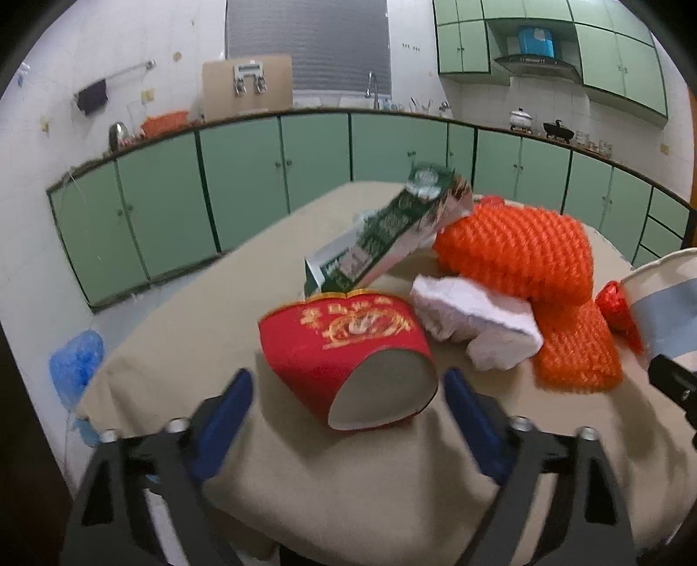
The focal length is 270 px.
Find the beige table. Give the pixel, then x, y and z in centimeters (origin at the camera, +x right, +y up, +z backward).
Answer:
(183,344), at (-11.6, -3.4, -15.8)

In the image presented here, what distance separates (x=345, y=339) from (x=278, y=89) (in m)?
1.73

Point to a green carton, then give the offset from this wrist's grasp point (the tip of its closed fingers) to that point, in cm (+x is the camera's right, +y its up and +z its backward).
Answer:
(388, 235), offset (2.3, 6.9, -1.9)

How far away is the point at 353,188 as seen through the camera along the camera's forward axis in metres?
0.51

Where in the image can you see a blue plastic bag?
[74, 362]

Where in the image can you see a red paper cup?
(349,353)

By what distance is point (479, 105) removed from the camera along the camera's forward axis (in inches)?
83.07

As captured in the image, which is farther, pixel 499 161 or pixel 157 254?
pixel 499 161

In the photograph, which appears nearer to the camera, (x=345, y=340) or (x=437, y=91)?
(x=345, y=340)

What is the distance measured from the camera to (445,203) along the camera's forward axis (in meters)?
0.15

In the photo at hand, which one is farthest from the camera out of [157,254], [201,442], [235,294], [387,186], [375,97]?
[375,97]

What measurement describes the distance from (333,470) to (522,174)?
242.0 cm

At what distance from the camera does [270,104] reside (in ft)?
4.07

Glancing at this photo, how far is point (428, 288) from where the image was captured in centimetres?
13.6

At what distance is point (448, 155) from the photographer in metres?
1.87

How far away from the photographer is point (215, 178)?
3.748 ft

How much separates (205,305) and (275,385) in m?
0.11

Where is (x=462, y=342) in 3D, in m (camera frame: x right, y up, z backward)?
(0.069, -0.028, -0.151)

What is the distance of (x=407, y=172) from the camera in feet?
5.68

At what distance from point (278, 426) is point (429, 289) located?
10.3 cm

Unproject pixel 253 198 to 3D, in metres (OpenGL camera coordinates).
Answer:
(-0.523, 0.529, -1.314)
